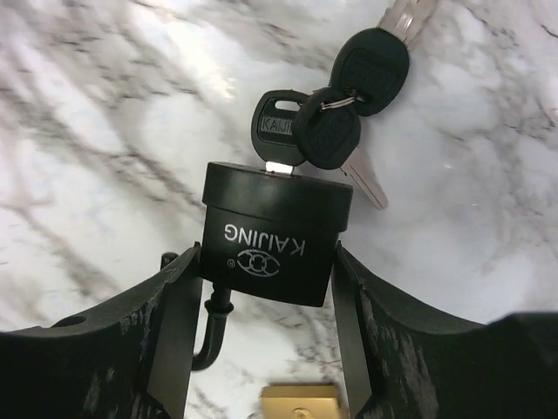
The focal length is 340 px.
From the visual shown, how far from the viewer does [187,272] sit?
119 mm

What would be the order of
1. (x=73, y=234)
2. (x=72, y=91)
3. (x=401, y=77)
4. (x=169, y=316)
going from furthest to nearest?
(x=73, y=234) > (x=72, y=91) > (x=401, y=77) > (x=169, y=316)

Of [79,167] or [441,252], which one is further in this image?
[79,167]

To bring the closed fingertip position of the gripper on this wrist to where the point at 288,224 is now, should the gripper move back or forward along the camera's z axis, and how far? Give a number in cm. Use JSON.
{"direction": "back", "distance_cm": 2.8}

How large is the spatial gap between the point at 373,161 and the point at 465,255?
6.2 centimetres

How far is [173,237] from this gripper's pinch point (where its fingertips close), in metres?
0.077

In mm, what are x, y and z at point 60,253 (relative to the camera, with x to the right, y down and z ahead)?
(-152, 29, 233)

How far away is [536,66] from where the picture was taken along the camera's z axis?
4.82 inches

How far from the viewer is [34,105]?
0.188m

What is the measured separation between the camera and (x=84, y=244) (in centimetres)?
22.3

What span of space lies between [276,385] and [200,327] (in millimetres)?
64

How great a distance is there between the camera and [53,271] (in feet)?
0.798

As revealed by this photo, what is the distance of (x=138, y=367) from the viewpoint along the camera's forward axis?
0.078 metres

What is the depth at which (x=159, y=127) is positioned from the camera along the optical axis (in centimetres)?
17.3

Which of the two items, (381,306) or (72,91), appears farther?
(72,91)

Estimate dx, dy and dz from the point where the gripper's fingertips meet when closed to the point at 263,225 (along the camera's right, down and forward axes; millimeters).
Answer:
(0, -15, -26)

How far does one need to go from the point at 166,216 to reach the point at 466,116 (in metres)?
0.157

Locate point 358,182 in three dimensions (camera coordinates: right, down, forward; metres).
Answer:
(0.034, -0.013, 0.151)

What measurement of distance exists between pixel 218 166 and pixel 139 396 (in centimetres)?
7.7

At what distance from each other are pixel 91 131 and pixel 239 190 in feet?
0.375

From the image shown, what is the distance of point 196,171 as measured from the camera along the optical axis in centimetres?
17.8

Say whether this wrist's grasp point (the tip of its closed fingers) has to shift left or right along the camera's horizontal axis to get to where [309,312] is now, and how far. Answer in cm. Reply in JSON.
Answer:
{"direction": "right", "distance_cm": 2.2}

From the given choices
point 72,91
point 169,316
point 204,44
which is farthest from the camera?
point 72,91

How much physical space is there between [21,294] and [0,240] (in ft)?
0.159

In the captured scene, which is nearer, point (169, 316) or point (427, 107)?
point (169, 316)

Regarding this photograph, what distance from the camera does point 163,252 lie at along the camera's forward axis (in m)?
0.207

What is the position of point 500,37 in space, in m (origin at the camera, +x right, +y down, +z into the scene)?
(0.079, -0.063, 0.122)
